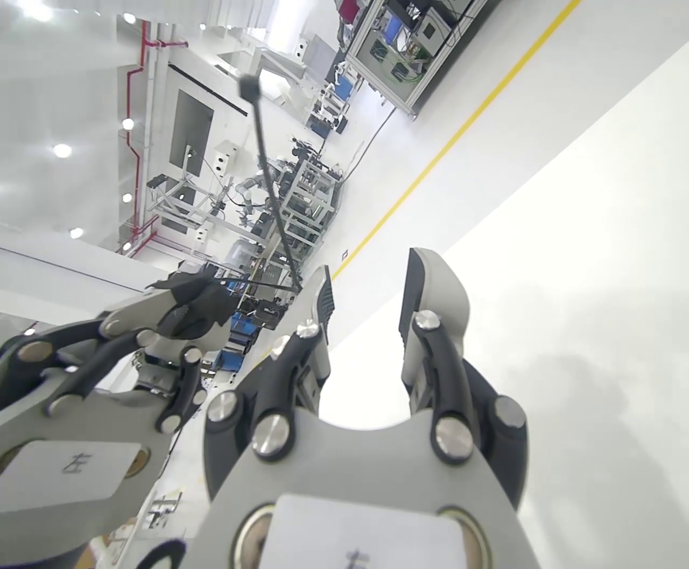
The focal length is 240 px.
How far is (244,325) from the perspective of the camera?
4.912m

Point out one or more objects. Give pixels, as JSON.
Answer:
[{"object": "thin black zip tie", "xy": [272, 194]}]

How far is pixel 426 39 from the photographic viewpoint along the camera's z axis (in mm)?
2251

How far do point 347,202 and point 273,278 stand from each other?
2029 millimetres

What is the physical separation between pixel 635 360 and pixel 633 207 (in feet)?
0.374

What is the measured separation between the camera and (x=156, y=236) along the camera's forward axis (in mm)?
6900

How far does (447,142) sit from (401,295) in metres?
1.904

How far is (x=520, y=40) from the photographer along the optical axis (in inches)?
63.25

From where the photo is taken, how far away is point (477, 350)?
237 mm

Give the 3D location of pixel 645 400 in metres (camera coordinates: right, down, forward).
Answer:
(0.163, 0.078, 0.139)

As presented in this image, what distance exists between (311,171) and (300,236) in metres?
1.356

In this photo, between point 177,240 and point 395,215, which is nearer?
point 395,215

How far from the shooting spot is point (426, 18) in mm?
2170

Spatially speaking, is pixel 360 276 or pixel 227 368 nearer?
pixel 360 276

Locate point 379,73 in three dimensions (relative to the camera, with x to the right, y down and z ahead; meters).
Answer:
(0.147, -1.986, 2.462)

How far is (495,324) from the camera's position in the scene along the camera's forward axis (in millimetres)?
233

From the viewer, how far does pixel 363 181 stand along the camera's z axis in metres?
3.480

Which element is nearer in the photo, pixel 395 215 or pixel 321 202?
pixel 395 215
